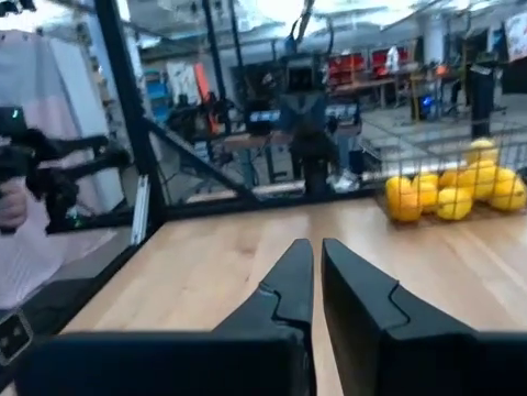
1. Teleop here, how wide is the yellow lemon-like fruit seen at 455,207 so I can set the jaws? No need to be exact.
About 5 cm
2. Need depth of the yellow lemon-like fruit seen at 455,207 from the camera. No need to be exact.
About 56 cm
